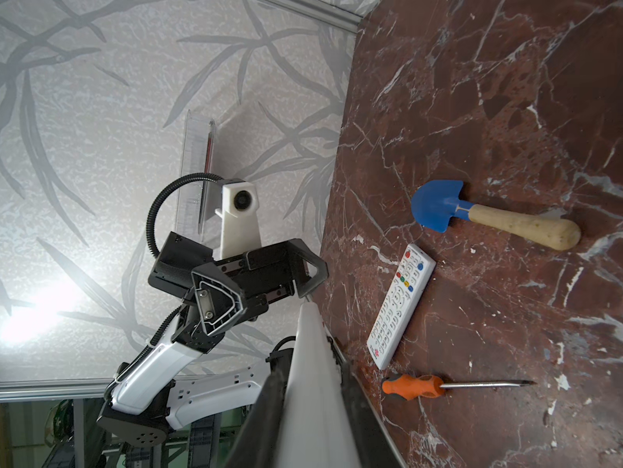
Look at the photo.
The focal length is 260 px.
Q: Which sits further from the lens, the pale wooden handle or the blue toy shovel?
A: blue toy shovel
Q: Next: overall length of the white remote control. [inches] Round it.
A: 7
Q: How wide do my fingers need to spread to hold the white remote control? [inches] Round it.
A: 2
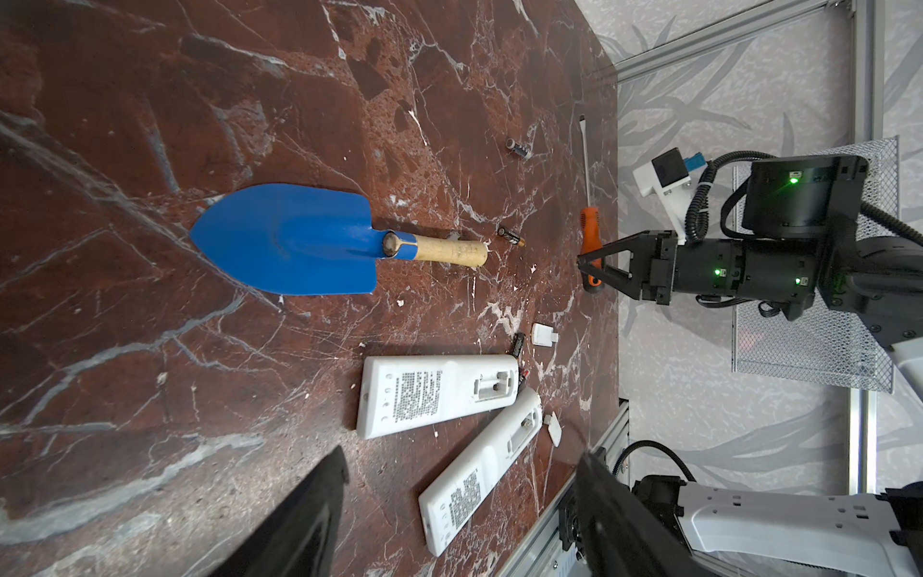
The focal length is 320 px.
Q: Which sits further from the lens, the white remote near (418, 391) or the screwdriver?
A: screwdriver
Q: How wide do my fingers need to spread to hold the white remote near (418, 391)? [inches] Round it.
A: 2
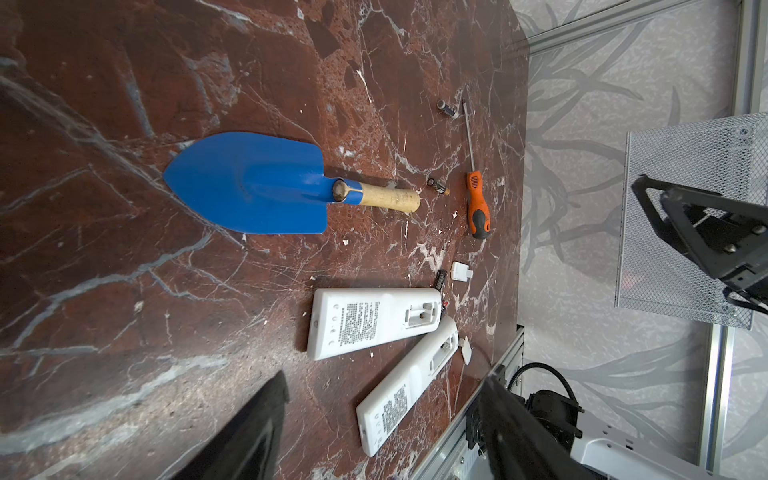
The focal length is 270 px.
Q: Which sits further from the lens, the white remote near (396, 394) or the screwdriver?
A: screwdriver
